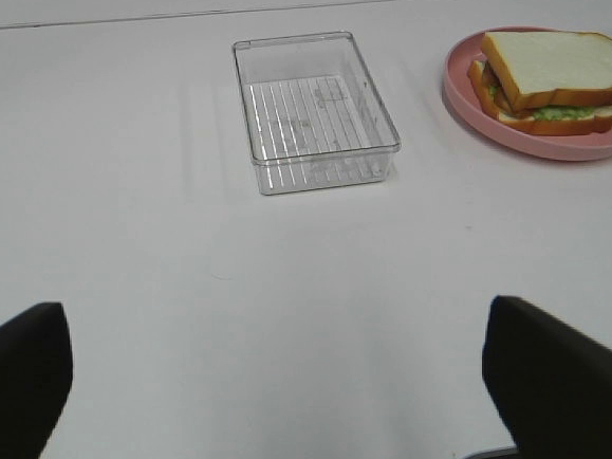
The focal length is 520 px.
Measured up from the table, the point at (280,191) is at 0.0 cm.
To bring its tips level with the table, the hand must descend 24.4 cm.
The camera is 35.6 cm above the table.
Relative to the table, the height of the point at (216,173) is 0.0 cm.
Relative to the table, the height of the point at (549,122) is 2.2 cm.
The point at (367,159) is 3.0 cm above the table.
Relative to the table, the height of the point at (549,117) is 2.5 cm.
